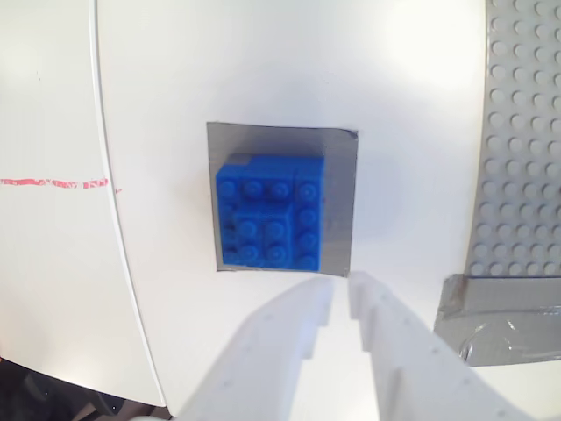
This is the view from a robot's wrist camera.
Camera-wise, point (394, 238) or the blue Lego brick at (269, 210), which is closer? Tell me briefly.
The blue Lego brick at (269, 210) is nearer the lens.
Please compute the straight-line distance between point (66, 47) and the blue Lego brick at (269, 210). (in m) Tell me briefly.
My estimate is 0.101 m.
Measure the straight-line distance from point (171, 177) to point (119, 168). (in m) Tell me briefly.
0.022 m
How far is point (54, 142) from where the picture was taken? (in m) Tell me briefly.
Depth: 0.166 m.
Checking: how far is point (517, 154) from my camera right now? (in m) Tell me briefly.
That's 0.151 m.
From this vantage point, how far off is point (119, 168)? (in m) Tell me briefly.
I'd estimate 0.168 m.
